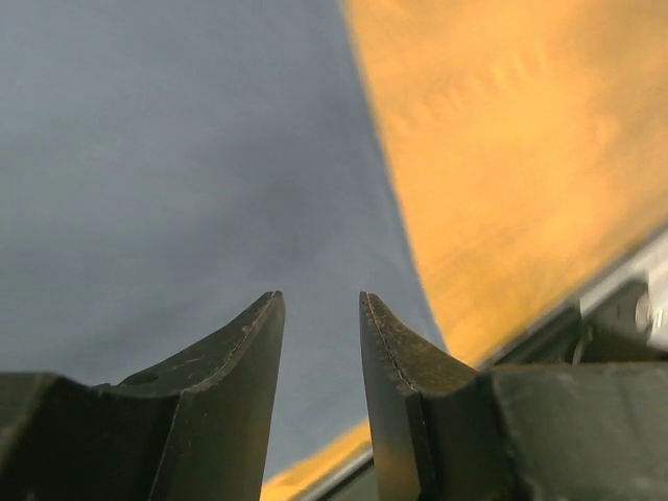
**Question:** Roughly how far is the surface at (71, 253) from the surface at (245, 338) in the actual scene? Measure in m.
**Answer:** Around 0.124 metres.

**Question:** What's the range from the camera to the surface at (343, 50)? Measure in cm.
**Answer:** Depth: 21.6 centimetres.

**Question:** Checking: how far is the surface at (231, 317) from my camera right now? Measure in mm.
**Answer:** 213 millimetres, roughly.

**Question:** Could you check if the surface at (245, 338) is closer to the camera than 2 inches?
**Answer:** No

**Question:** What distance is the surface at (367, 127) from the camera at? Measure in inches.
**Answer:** 9.1 inches, roughly.

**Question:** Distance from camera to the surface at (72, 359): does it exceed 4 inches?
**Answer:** Yes

